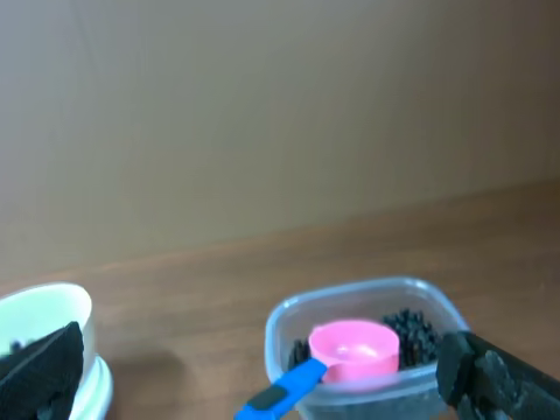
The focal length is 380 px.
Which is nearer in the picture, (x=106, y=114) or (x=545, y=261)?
(x=545, y=261)

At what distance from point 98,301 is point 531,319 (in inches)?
21.94

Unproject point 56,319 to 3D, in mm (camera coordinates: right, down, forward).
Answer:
(-254, 124, 419)

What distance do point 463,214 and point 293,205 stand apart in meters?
0.272

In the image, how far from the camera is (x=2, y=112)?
1.846ft

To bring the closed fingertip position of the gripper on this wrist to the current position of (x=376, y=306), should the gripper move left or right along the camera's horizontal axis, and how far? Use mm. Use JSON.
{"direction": "right", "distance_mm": 96}

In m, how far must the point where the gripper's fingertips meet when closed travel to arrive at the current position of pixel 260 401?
0.174

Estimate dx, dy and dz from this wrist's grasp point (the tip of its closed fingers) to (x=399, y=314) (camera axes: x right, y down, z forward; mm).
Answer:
(117, 64, 268)

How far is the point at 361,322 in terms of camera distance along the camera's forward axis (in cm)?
35.0

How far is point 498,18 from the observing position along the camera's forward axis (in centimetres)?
55.7

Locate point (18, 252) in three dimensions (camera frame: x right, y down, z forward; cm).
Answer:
(-47.0, 7.6, 65.7)

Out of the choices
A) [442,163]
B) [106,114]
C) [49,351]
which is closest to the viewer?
[49,351]

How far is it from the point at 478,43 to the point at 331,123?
244 mm

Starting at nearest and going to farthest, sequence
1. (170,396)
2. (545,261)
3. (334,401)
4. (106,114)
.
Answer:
(334,401) < (170,396) < (545,261) < (106,114)

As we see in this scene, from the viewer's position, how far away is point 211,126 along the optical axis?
59.2 centimetres

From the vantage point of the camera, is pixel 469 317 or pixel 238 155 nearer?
pixel 469 317

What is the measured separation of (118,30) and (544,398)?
613 mm

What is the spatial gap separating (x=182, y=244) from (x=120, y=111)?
9.65 inches

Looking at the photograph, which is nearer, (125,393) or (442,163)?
(125,393)

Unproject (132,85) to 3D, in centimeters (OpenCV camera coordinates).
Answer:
(-22.3, -18.7, 56.0)

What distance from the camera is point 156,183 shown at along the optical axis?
62.3 centimetres

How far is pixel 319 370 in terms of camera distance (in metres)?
0.276

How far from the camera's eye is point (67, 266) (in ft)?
2.209

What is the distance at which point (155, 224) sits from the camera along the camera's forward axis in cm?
65.2

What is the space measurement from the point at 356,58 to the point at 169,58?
277 mm

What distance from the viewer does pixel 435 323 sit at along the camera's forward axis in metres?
0.338

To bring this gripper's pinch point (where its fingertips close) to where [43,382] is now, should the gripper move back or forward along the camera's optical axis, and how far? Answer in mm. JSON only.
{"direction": "back", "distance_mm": 18}
